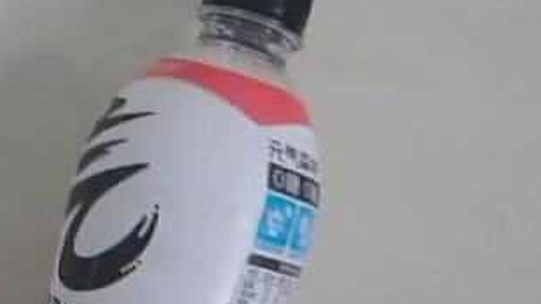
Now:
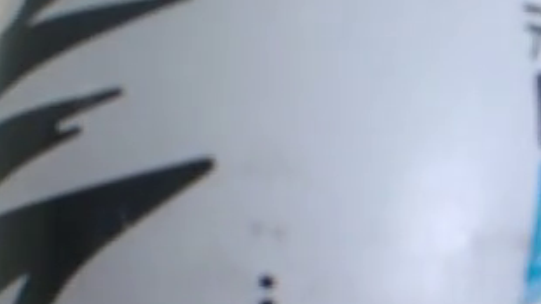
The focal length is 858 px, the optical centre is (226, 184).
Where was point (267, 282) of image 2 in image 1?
moved
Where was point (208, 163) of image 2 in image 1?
moved
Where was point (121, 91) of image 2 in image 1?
moved
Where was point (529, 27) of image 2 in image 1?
moved
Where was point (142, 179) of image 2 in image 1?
moved
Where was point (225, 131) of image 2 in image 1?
moved
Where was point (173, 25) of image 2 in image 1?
moved
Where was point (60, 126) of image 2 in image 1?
moved
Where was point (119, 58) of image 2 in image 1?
moved
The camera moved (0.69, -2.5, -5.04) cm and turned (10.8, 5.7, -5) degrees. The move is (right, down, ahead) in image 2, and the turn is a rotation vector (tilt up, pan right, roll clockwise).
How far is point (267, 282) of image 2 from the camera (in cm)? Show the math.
Match in image 1: it moved, so can't triangulate
Depth ≈ 6.4 cm
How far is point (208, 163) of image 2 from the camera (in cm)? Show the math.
Match in image 1: it moved, so can't triangulate
Depth ≈ 6.4 cm
